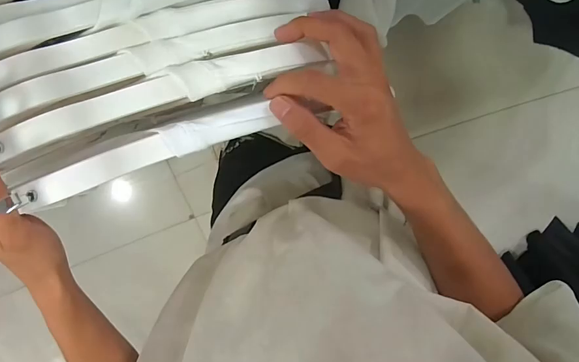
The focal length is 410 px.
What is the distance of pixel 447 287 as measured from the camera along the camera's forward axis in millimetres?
346

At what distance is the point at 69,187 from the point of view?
8.97 inches

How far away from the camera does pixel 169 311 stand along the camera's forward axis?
0.338 metres

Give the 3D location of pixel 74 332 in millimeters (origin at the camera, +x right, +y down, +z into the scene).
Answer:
(-176, 123, 281)

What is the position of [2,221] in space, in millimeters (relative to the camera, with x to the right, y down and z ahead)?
(-187, 20, 216)

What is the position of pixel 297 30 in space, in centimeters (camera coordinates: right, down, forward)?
(1.0, -11.1, 28.6)

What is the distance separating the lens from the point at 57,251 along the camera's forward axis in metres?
0.264

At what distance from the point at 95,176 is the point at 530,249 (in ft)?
5.260

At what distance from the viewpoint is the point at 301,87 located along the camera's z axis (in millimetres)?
286

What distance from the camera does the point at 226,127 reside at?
283mm

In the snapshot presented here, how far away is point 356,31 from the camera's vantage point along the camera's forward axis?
0.287m

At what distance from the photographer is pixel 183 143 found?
27.5cm

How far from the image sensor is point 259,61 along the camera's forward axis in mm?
285

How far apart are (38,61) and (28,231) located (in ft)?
0.388
